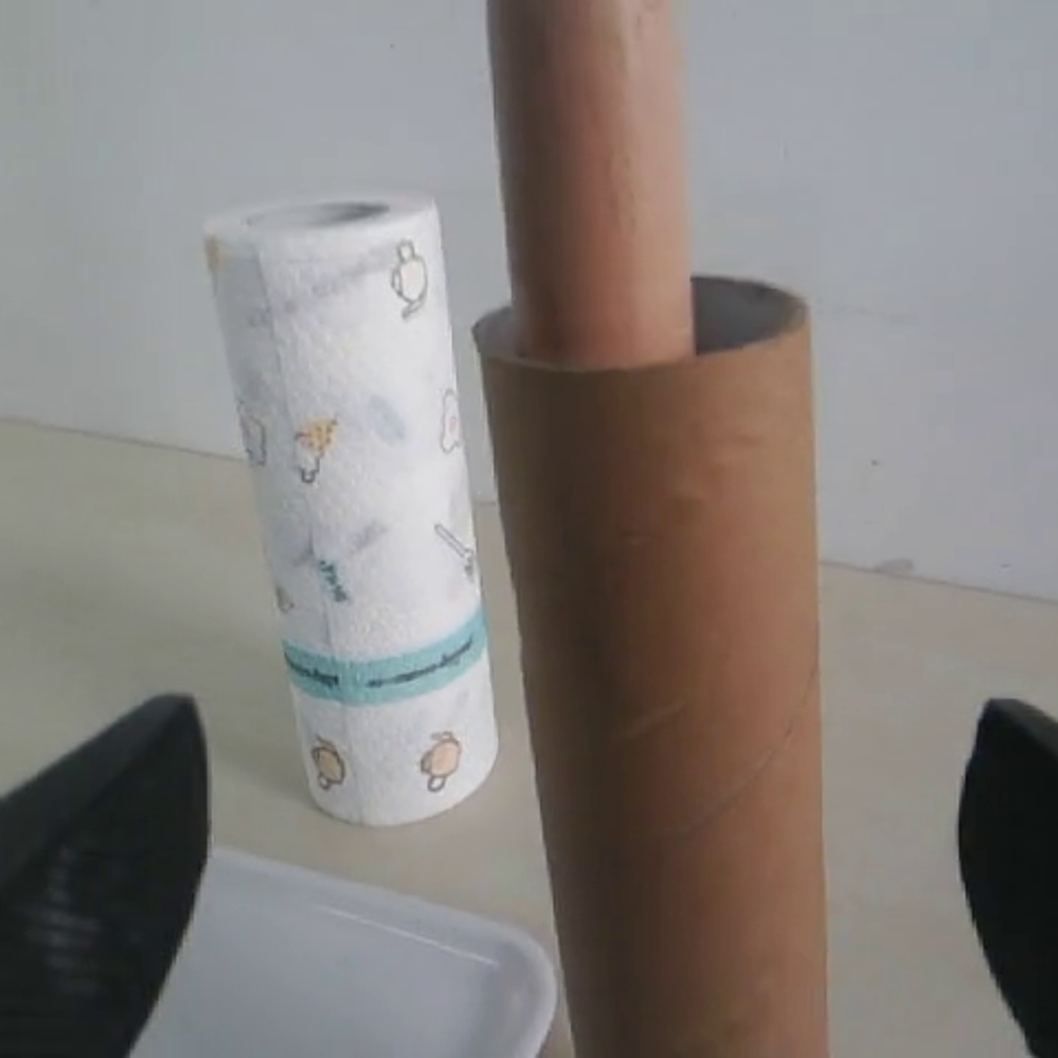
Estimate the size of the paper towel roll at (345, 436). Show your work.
Physical size ≈ 24.9 cm
Edge pixels: (319, 203), (390, 825)
Size in the image = √((390 − 319)² + (825 − 203)²) = 626 px
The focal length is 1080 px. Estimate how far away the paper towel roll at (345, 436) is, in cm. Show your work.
Distance from the camera = focal length × physical size ÷ size in the image = 1080 × 24.9 ÷ 626 = 43.0 cm
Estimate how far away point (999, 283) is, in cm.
50.7
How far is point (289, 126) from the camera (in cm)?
67.1
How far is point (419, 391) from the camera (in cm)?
39.5
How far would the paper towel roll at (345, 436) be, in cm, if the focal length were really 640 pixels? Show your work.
Distance from the camera = focal length × physical size ÷ size in the image = 640 × 24.9 ÷ 626 = 25.5 cm
